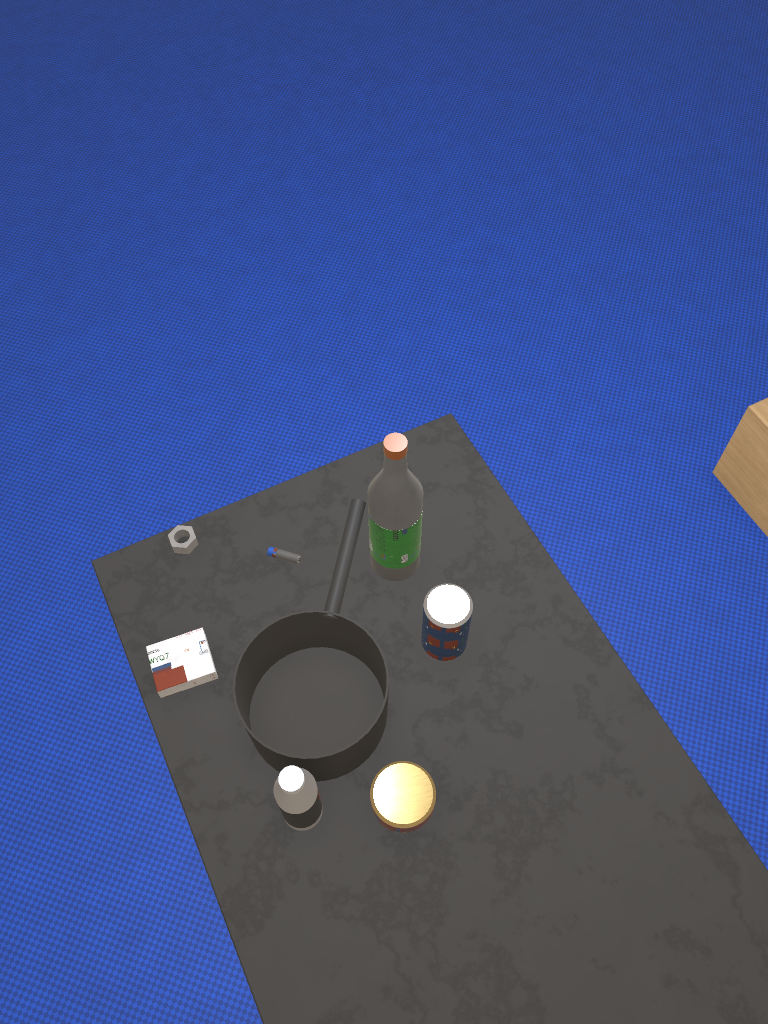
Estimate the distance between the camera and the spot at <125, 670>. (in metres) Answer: 2.02
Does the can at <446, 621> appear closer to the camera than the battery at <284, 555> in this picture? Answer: yes
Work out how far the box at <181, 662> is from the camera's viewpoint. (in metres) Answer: 1.23
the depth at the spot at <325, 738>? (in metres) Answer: 1.19
